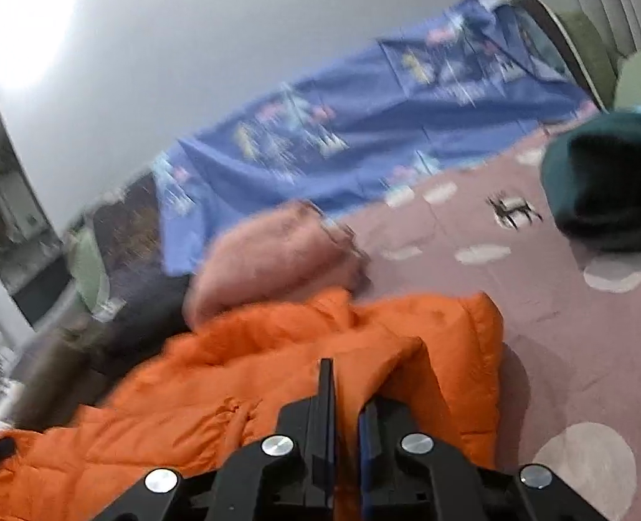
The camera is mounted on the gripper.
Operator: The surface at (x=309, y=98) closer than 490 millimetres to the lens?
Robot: no
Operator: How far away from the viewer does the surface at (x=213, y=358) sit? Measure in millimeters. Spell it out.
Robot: three hundred fifty-one millimetres
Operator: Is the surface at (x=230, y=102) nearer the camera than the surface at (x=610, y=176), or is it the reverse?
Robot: the surface at (x=610, y=176)
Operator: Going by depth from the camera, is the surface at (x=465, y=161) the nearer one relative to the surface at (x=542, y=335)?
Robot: no
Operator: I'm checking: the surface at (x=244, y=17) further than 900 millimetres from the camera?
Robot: yes
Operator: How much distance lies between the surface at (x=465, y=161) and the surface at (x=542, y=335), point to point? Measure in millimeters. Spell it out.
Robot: eight hundred eighteen millimetres
